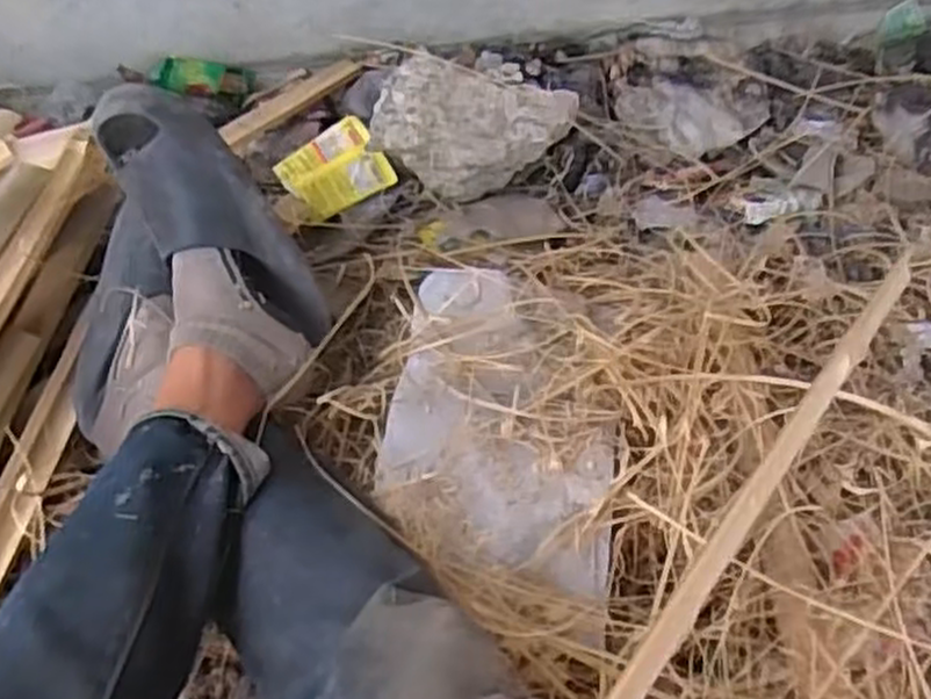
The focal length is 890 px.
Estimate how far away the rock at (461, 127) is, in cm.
107.6
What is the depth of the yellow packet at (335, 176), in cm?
108.4
